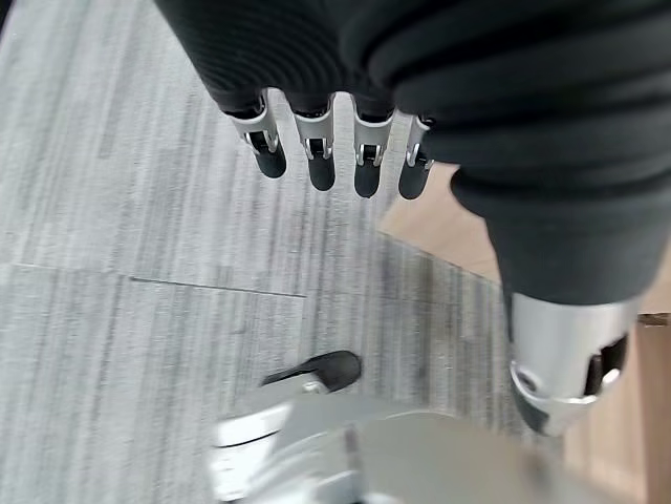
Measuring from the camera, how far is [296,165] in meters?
0.649

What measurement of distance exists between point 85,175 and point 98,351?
1.033ft

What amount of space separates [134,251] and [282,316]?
283mm

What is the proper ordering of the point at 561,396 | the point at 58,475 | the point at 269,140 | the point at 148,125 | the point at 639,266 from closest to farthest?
the point at 639,266 → the point at 561,396 → the point at 269,140 → the point at 58,475 → the point at 148,125

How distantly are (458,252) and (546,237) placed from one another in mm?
519

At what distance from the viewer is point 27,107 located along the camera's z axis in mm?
609

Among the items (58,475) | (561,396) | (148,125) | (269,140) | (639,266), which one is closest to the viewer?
(639,266)

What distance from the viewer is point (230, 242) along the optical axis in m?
0.606

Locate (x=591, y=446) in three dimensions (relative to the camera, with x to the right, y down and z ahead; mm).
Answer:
(420, 300, 557)

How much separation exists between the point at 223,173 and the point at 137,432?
46.6cm

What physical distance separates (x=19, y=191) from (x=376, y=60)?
78.1 cm

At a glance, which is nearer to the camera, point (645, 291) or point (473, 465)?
point (645, 291)

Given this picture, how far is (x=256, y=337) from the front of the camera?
580mm

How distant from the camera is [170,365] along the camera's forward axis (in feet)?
1.818

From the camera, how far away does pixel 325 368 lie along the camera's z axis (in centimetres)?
55.7

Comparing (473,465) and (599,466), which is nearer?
(473,465)

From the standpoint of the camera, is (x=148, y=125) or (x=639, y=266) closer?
(x=639, y=266)

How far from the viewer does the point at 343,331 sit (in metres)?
0.599

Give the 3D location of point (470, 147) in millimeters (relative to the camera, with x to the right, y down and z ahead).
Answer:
(23, -22, 60)

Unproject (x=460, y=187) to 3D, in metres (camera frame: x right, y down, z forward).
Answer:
(0.025, -0.018, 0.071)

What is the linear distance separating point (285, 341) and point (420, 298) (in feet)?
0.869

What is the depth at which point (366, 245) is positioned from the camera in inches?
24.96

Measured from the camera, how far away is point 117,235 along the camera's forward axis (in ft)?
1.916
